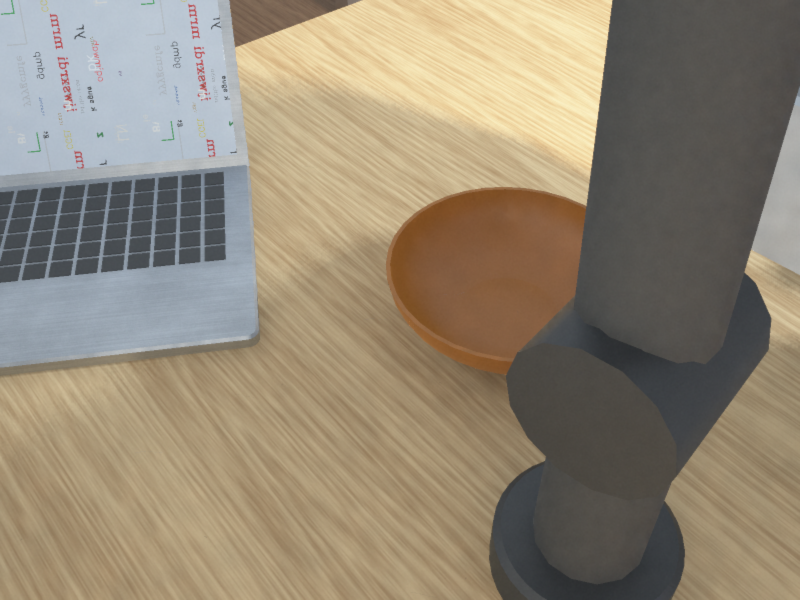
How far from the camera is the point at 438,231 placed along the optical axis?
65.5cm

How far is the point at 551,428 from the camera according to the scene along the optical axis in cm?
36.5

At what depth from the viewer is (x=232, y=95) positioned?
2.383ft

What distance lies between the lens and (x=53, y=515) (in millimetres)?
515

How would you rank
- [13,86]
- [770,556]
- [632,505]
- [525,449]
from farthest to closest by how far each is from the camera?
[13,86], [525,449], [770,556], [632,505]

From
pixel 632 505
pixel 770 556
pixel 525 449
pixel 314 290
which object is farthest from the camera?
pixel 314 290

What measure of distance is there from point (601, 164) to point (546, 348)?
7.9 cm

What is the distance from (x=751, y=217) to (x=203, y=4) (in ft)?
1.773

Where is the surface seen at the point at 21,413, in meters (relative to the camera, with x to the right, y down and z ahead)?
(-0.248, 0.074, 0.569)

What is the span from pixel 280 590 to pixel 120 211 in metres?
0.354

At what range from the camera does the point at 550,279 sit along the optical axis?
65.2 centimetres

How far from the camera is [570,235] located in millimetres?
655

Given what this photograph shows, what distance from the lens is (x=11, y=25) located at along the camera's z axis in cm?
68.8

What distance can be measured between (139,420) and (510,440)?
9.47 inches

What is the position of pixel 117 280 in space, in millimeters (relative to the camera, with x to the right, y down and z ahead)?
(-209, -14, 641)

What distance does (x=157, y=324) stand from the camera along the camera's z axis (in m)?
0.609

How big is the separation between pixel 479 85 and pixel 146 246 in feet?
1.229

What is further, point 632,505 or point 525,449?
point 525,449

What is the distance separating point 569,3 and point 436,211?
0.458 m

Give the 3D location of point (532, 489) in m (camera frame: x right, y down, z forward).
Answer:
(0.074, 0.106, 0.487)

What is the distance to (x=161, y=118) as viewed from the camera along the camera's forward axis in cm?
72.3
